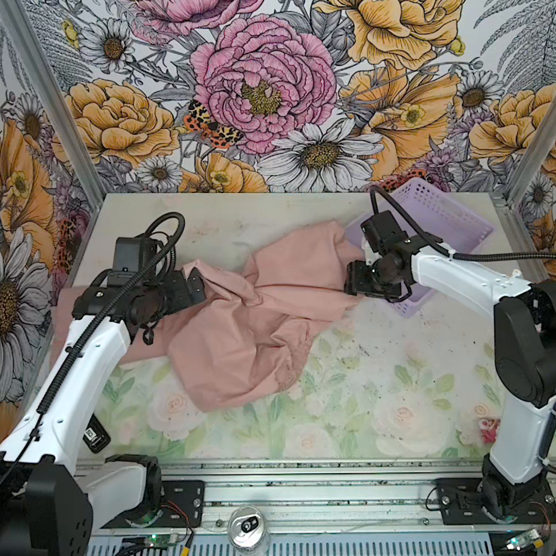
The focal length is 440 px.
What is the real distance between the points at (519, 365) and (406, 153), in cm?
75.9
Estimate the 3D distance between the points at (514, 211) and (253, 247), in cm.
77.6
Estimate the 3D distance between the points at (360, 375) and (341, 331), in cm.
10.2
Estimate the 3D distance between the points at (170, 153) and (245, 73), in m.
0.314
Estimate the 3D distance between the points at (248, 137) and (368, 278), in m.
0.503
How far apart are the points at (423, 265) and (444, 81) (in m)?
0.552
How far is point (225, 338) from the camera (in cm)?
86.1
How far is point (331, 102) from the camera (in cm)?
105.0
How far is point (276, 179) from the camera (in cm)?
123.7
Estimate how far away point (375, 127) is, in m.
1.106
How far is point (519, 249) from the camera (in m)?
1.151
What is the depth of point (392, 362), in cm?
92.6
